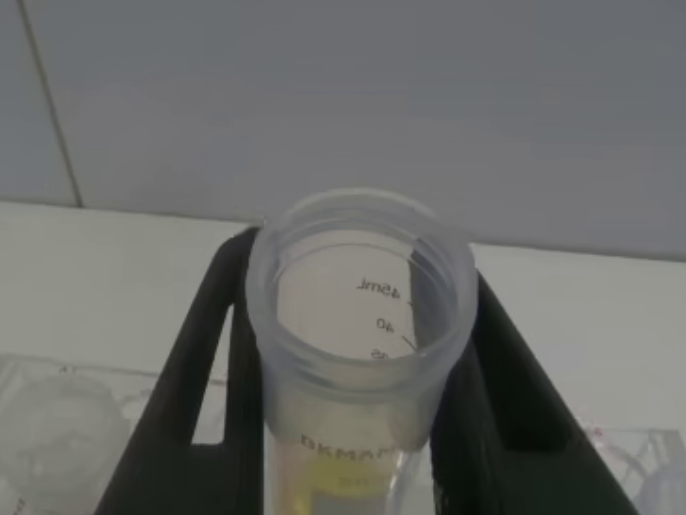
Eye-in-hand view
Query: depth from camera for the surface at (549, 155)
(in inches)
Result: 13.8 in
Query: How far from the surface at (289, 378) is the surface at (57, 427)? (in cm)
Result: 8.5 cm
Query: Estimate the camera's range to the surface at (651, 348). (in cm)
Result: 33.4 cm
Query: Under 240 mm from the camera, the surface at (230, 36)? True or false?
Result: false
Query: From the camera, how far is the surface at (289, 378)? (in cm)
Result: 9.2 cm
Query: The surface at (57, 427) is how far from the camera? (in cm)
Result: 14.4 cm
